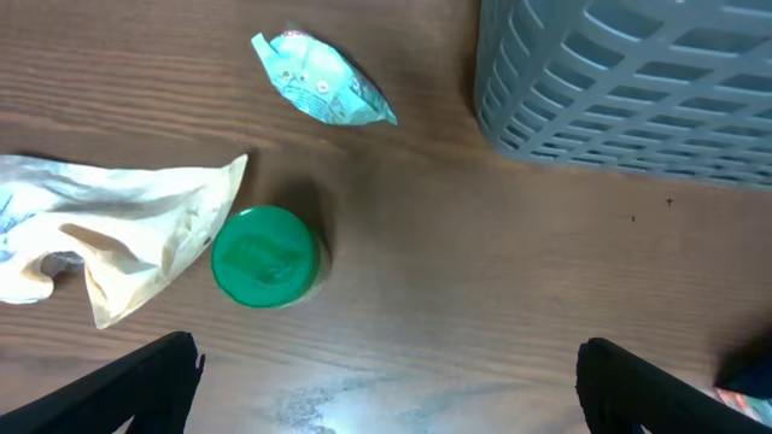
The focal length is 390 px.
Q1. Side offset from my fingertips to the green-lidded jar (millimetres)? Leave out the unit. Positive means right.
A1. -75

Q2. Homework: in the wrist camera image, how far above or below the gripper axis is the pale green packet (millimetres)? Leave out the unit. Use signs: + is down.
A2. -32

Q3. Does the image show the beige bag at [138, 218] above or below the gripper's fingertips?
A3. above

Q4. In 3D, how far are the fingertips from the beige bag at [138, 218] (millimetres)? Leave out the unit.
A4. 273

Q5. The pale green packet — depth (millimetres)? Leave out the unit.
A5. 320

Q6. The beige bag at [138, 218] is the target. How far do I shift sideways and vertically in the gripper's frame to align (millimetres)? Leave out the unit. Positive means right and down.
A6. (-188, 57)

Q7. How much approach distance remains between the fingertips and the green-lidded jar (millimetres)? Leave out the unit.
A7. 141

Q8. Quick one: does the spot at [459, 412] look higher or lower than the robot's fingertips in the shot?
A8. lower

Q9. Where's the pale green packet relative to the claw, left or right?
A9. left

